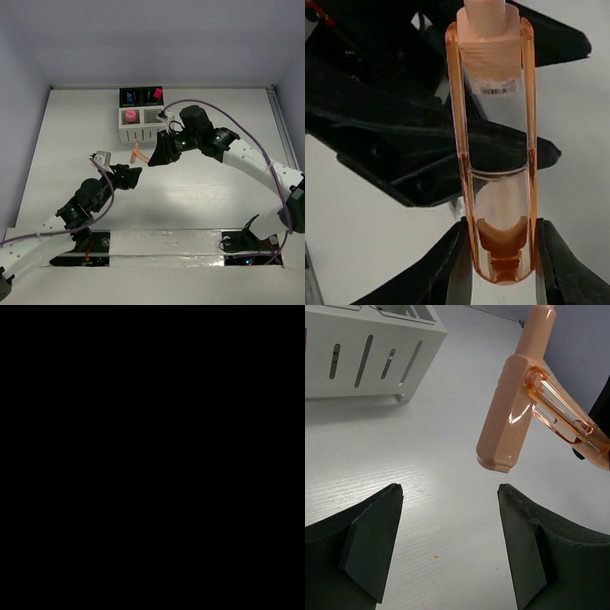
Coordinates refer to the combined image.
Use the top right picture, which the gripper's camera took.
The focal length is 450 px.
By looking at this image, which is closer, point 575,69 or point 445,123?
point 445,123

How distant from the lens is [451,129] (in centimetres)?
18.7

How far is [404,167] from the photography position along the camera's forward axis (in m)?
0.22

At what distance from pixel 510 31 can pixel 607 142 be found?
10.47 inches

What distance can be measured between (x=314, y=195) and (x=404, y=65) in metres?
0.64

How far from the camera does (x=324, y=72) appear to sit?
184 mm

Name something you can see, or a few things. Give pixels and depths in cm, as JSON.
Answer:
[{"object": "pastel orange pen", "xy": [493, 89], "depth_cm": 14.0}]

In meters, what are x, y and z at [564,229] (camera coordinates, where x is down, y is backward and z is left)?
(0.070, -0.397, -0.098)

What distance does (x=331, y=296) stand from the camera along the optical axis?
0.76m

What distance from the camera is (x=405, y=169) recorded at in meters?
0.22

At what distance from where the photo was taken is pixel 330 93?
0.18 m

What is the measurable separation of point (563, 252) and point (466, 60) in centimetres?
6.4

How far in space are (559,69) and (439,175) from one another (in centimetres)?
23.0

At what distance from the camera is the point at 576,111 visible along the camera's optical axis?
1.286ft

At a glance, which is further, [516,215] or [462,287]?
[516,215]

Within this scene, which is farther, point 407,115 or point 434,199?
point 434,199

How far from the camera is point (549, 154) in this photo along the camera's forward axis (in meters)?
0.18

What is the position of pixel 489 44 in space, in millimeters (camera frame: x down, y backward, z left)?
(-31, -130, -9)
